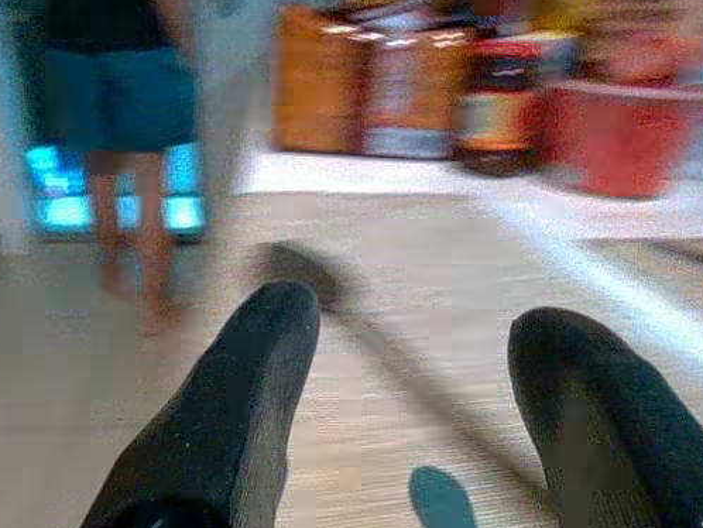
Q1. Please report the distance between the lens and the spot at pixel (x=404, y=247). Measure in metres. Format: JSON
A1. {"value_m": 0.314}

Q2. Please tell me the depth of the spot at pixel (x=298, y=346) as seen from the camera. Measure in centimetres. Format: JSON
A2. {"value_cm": 9.7}

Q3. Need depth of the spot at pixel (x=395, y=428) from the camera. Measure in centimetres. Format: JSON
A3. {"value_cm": 17.3}

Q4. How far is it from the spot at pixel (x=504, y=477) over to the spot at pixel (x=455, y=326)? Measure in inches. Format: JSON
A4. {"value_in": 3.3}

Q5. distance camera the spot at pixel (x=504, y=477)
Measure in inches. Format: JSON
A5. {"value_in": 6.1}

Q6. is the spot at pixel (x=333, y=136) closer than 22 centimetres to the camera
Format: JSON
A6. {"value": false}

